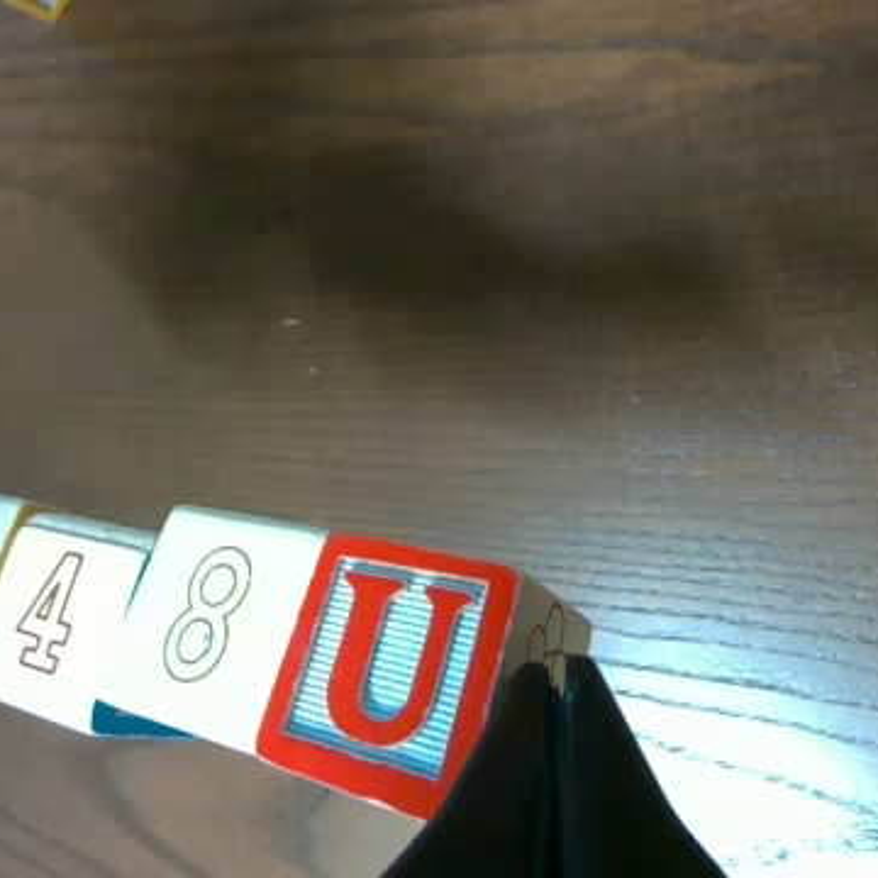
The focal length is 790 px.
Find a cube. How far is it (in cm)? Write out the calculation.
Position in the image: (423, 630)
Edges: (381, 804), (469, 558)
Size in pixels = sqrt((469 - 381)**2 + (804 - 558)**2) = 261 px
True size ~ 3.0 cm
Distance = focal length * true size / size in pixels = 790 * 3.0 / 261 = 9.1 cm
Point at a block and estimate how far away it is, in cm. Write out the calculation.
Position in the image: (228, 576)
Edges: (175, 726), (245, 516)
Size in pixels = sqrt((245 - 175)**2 + (726 - 516)**2) = 221 px
True size ~ 2.9 cm
Distance = focal length * true size / size in pixels = 790 * 2.9 / 221 = 10.4 cm
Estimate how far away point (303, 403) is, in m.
0.25
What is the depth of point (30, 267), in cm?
30.4
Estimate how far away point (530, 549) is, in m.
0.22
